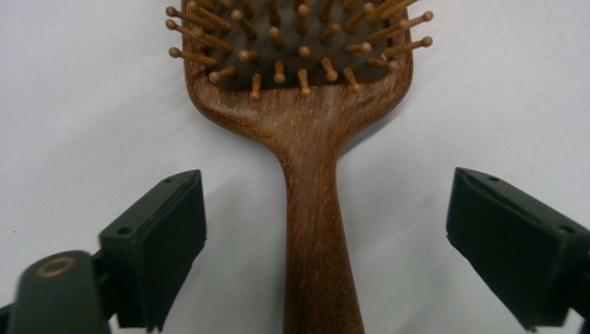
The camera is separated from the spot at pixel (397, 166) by 11.6 centimetres.
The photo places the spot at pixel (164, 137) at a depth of 11.5 centimetres.
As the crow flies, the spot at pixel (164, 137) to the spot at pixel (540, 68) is 15.5 centimetres.
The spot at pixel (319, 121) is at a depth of 10.4 centimetres.
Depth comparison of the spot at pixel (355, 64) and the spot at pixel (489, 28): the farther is the spot at pixel (489, 28).
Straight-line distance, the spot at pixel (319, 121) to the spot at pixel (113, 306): 7.6 centimetres.
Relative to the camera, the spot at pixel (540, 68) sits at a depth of 12.4 centimetres.
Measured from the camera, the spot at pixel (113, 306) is 5.9 centimetres away.
